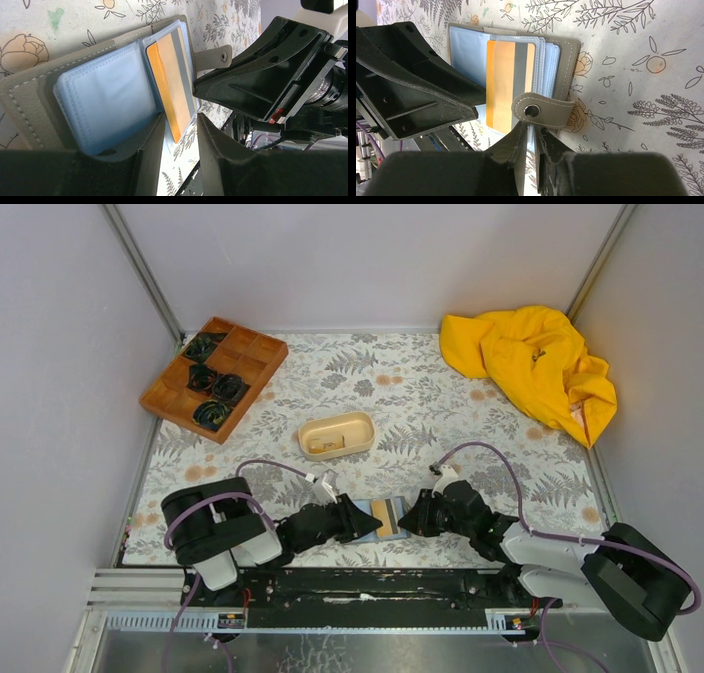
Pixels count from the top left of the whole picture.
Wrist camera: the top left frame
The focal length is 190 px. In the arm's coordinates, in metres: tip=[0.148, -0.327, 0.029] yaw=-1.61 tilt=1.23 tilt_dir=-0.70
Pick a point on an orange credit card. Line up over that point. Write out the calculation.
Orange credit card: pixel (170, 81)
Where the gripper would land: (172, 115)
Offset right in the picture ≈ -0.002 m
Offset up in the picture ≈ 0.027 m
Picture right, in the arm's axes = (cos(yaw), sin(yaw)) = (cos(-1.61), sin(-1.61)) = (-0.039, -0.999)
Picture up, in the arm's axes = (-sin(yaw), cos(yaw)) = (0.999, -0.039)
Move = offset right · picture right + offset up · picture up = -0.002 · (-0.039, -0.999) + 0.027 · (0.999, -0.039) = (0.027, 0.001) m
New position = tip + move = (0.148, -0.327) + (0.027, 0.001) = (0.175, -0.326) m
Length of the move = √(0.027² + 0.001²) = 0.027 m
Lined up before the move (within 0.02 m)? 0.027 ≥ 0.02, so no
